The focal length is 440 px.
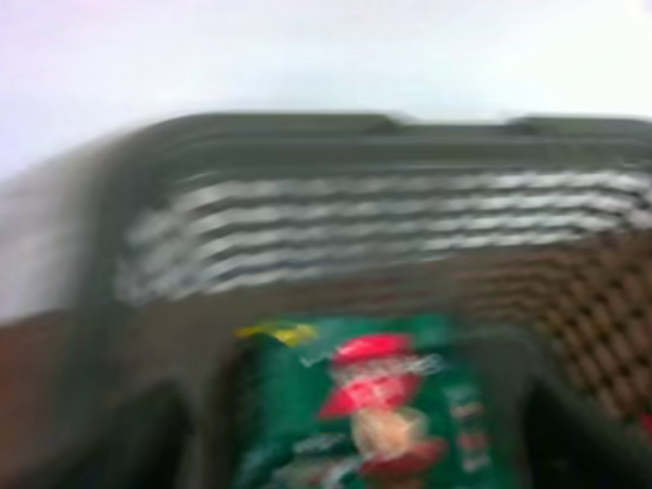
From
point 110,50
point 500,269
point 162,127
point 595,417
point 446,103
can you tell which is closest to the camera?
point 595,417

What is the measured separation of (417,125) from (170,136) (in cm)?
15.5

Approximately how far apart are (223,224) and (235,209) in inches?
0.59

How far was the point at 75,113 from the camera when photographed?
1.030 ft

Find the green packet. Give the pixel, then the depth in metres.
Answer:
(363, 400), 0.326 metres

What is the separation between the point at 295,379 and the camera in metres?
0.33

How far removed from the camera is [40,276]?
0.42 metres

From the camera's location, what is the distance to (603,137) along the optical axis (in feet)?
1.03

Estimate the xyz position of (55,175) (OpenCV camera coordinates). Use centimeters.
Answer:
(-20.2, -5.1, 34.7)

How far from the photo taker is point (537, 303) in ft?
1.47

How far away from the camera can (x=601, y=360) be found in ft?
1.30

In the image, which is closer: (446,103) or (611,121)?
(611,121)

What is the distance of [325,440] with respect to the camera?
30.9 centimetres

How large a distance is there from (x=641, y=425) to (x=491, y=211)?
230 millimetres

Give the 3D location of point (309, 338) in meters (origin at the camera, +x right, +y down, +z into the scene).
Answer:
(-0.013, 0.075, 0.351)

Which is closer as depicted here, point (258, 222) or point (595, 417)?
point (595, 417)

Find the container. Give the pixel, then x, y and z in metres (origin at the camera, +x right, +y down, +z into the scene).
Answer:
(376, 223), at (0.040, -0.016, 0.339)

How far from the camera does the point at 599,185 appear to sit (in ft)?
1.14

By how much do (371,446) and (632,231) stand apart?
290 mm
